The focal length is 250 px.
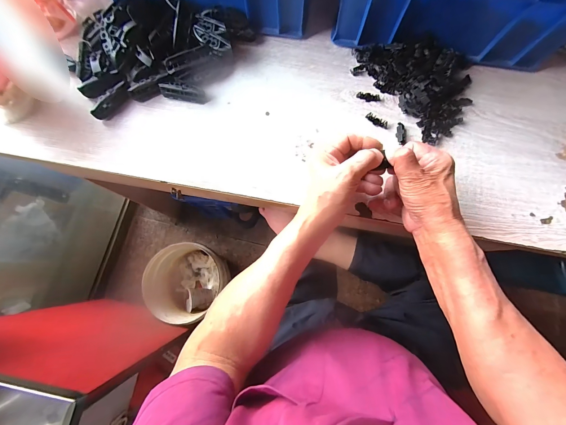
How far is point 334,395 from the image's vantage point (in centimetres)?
26.9

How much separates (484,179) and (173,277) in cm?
97.5

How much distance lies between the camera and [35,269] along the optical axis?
3.310ft

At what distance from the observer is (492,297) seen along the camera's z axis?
0.844 feet

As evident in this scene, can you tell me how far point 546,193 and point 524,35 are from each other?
22.5 cm

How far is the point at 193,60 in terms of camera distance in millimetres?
393

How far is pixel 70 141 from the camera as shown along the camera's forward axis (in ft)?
1.279

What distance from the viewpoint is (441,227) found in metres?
0.278

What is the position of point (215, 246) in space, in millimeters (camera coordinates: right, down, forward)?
(-303, 151, 1138)

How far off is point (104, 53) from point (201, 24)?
159mm

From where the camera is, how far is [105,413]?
47.3 cm

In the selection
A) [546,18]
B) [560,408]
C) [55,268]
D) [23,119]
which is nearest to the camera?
[560,408]

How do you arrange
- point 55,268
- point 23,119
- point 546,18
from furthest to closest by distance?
point 55,268, point 23,119, point 546,18

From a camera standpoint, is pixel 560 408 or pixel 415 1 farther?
pixel 415 1

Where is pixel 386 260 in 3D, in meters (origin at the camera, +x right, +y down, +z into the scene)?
(0.218, 0.101, 0.535)

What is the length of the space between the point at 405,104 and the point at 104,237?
1318 mm

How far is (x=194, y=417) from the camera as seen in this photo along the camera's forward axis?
23.0 centimetres

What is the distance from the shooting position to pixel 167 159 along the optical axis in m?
0.386

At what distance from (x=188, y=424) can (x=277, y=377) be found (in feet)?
0.386

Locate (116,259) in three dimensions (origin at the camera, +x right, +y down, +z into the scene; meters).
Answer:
(-0.726, 0.204, 1.109)

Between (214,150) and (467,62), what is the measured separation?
42.9 cm

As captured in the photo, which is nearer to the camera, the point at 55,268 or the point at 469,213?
the point at 469,213

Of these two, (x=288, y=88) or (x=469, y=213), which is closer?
(x=469, y=213)
